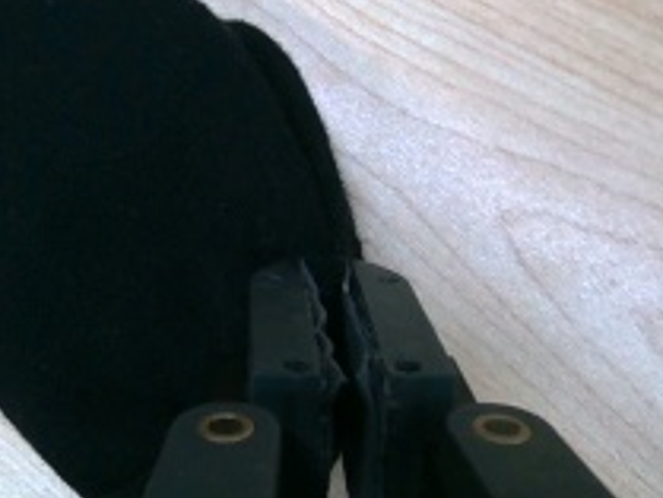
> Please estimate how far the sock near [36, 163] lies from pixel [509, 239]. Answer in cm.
About 9.0 cm, straight-line.
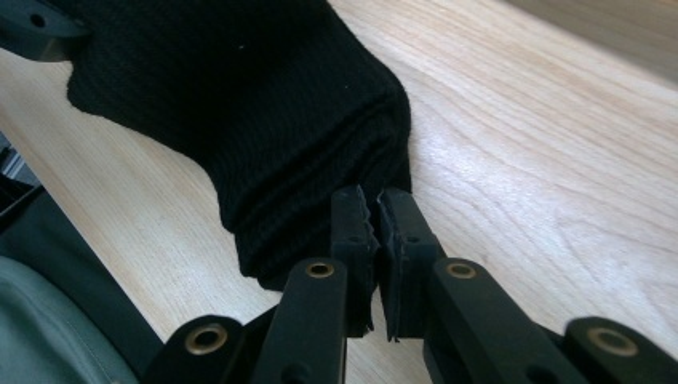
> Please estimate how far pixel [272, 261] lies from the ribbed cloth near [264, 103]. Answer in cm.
About 4.9 cm, straight-line.
